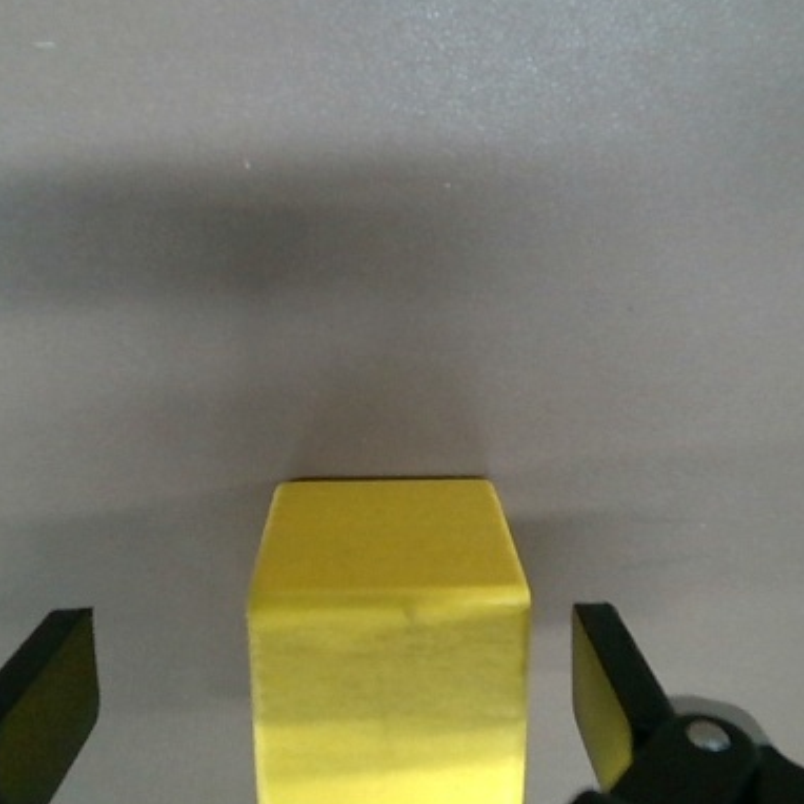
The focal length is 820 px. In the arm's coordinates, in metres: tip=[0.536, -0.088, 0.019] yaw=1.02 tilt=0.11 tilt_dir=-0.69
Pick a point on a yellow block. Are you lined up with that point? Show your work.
Yellow block: pixel (388, 647)
Going straight down, the gripper lands at: (334, 621)
Offset right in the image ≈ 0.011 m
Offset up in the image ≈ 0.008 m, ignoring height (the point only appears below the landing spot because of the viewpoint)
Image right, in the arm's axes = (cos(yaw), sin(yaw)) = (cos(1.02), sin(1.02)) = (0.523, 0.852)
Image up, in the arm's axes = (-sin(yaw), cos(yaw)) = (-0.852, 0.523)
Move = offset right * image right + offset up * image up = 0.011 * (0.523, 0.852) + 0.008 * (-0.852, 0.523) = (-0.001, 0.014) m
New position = tip + move = (0.536, -0.088) + (-0.001, 0.014) = (0.535, -0.074) m
Distance to move = sqrt((-0.001)^2 + 0.014^2) = 0.014 m
Lined up (within 0.02 m)? 0.014 < 0.02, so yes
